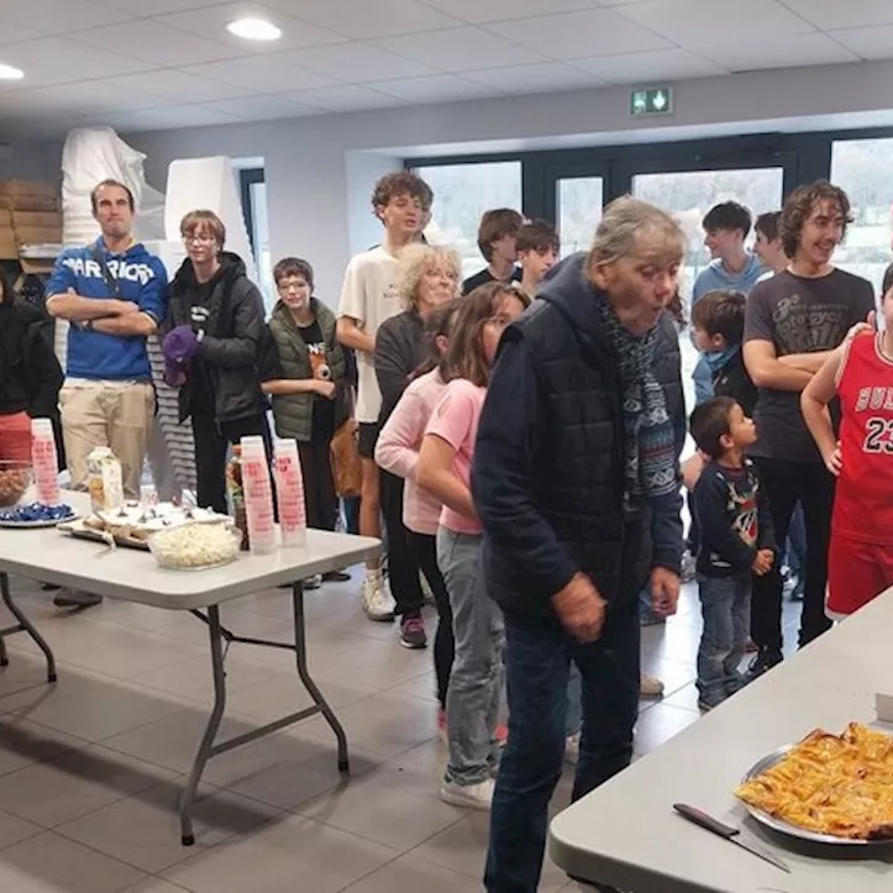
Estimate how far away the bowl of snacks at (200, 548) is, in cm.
235.5
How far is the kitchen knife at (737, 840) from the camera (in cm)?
105.4
